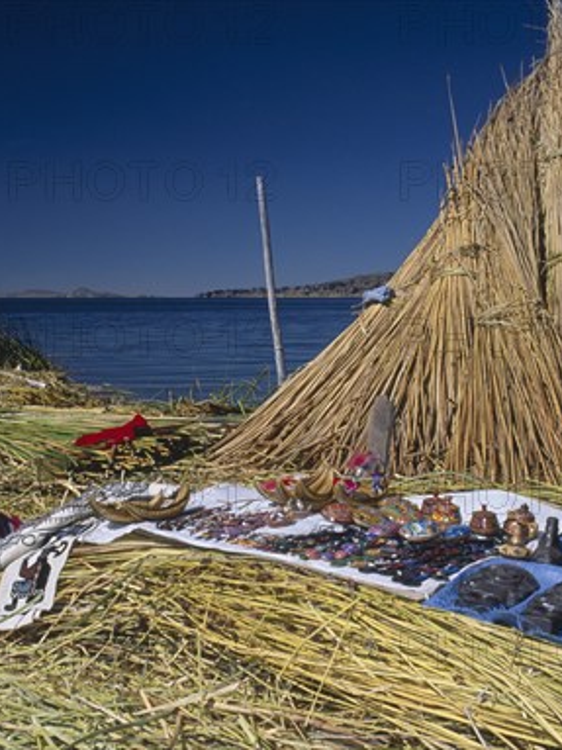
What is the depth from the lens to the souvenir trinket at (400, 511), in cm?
326.0
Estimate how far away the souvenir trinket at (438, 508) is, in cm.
313.7
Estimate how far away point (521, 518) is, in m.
2.865
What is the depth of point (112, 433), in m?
4.520
